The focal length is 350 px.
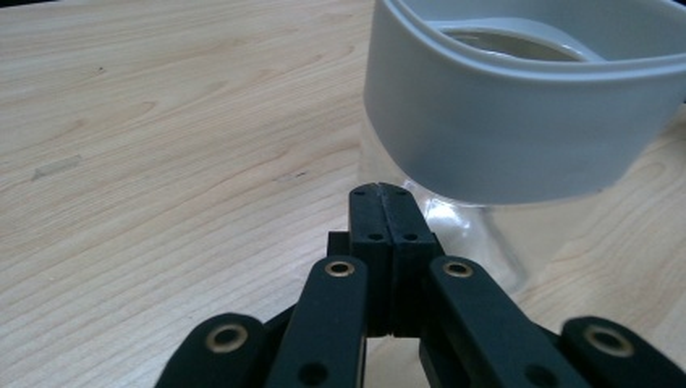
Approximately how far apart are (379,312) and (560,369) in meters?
0.043

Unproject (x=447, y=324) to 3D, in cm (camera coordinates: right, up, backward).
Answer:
(1.9, -2.4, -6.5)

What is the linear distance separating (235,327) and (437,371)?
0.128 feet

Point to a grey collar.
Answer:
(520, 122)

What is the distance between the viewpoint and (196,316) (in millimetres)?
173

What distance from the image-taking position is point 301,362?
0.166ft

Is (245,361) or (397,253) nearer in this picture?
(245,361)

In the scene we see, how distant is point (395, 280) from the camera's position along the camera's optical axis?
0.083 m

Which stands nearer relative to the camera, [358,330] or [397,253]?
[358,330]

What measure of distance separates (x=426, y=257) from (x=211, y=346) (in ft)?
0.161

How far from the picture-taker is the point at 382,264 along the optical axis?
8.3cm

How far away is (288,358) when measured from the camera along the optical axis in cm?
5.1

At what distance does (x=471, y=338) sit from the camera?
0.055 meters

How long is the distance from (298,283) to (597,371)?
0.627 ft

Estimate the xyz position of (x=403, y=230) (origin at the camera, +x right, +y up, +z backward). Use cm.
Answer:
(1.5, -0.9, -8.7)

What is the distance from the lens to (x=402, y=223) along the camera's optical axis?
9.0 centimetres

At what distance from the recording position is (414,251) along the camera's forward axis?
81 millimetres
